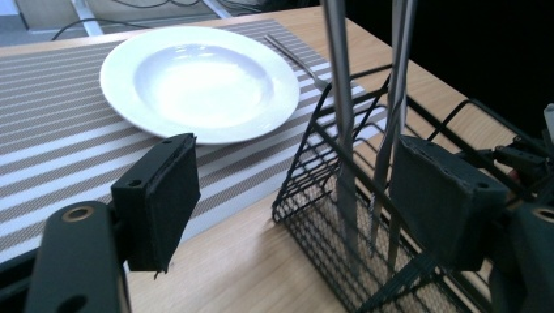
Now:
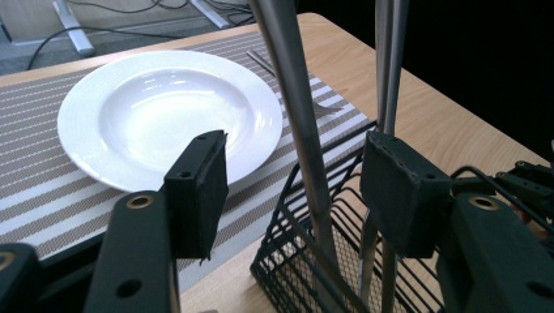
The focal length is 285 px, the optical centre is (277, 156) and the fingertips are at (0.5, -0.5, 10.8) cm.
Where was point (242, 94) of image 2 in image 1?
[262, 68]
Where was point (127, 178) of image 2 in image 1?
[164, 126]
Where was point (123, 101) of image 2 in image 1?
[156, 66]
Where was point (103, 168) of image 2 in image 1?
[144, 118]
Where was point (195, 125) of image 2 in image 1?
[219, 92]
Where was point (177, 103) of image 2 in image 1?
[203, 73]
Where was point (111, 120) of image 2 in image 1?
[146, 83]
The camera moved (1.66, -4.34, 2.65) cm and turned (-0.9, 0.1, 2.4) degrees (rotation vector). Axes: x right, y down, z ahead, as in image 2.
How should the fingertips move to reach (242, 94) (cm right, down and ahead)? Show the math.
In image 1: (262, 68)
Lens distortion: small
With the camera's turn undone = (262, 68) rotated by (0.9, -0.1, -2.4) degrees = (258, 64)
Shift in y = 64 - 94 = -30 px
Pixels from centre = 64 - 156 = -92 px
Depth = (focal length * move down - pixels from centre * move ahead) / shift = (285 * (-4.34) - (-92) * 2.65) / (-30) = (-1236.9 - (-243.8)) / (-30) = -993.1 / (-30) = 33.1 cm
Right of the camera = (x - centre x) * depth / focal length = (242 - 277) * 33.1 / 285 = -4.1 cm
Down from the camera = (y - centre y) * depth / focal length = (94 - 156) * 33.1 / 285 = -7.2 cm
From the fingertips = (right, down, depth) - fingertips = (-4.1, -7.2, 33.1) - (0.5, -0.5, 10.8) = (-4.6, -6.7, 22.3) cm
Would the fingertips close on that exact spot? no
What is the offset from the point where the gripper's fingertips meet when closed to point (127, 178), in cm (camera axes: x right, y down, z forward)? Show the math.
In image 1: (164, 126)
Lens distortion: small
With the camera's turn undone = (164, 126) rotated by (0.9, -0.1, -2.4) degrees = (162, 126)
Shift in y = 126 - 178 = -52 px
Pixels from centre = 126 - 156 = -30 px
Depth = (focal length * move down - pixels from centre * move ahead) / shift = (285 * (-4.34) - (-30) * 2.65) / (-52) = (-1236.9 - (-79.5)) / (-52) = -1157.4 / (-52) = 22.3 cm
Right of the camera = (x - centre x) * depth / focal length = (127 - 277) * 22.3 / 285 = -11.7 cm
Down from the camera = (y - centre y) * depth / focal length = (178 - 156) * 22.3 / 285 = 1.7 cm
From the fingertips = (right, down, depth) - fingertips = (-11.7, 1.7, 22.3) - (0.5, -0.5, 10.8) = (-12.2, 2.2, 11.5) cm
Would the fingertips close on that exact spot? no
